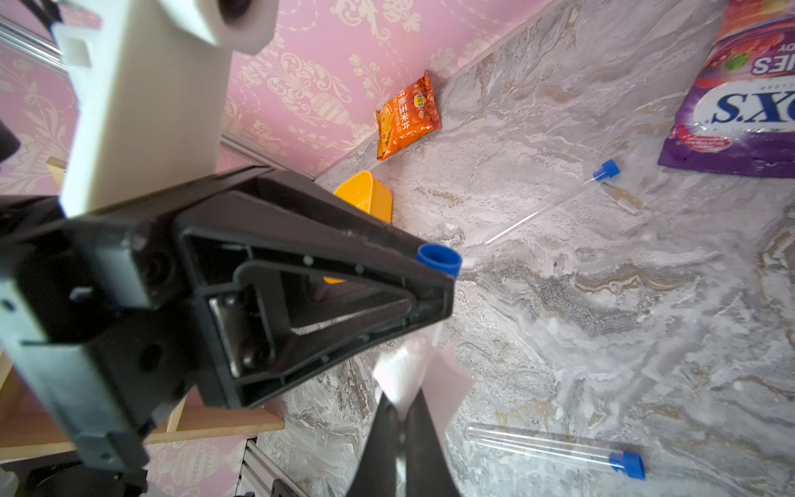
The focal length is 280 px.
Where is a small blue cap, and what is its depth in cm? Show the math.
Pixel: (440, 257)
Opposite edges: (418, 248), (460, 266)
Size in pixels = √((460 - 418)² + (266 - 248)²) = 46 px
True size ≈ 1.6 cm
Depth = focal length · true size / size in pixels = 280 · 1.6 / 46 = 9.7 cm
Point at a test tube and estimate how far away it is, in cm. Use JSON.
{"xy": [536, 446], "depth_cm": 27.2}
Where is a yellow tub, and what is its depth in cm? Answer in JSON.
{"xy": [377, 192], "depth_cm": 52.1}
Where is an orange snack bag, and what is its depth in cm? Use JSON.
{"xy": [407, 118], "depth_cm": 54.4}
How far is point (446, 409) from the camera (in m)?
0.090
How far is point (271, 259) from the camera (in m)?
0.079
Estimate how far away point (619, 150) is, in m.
0.292
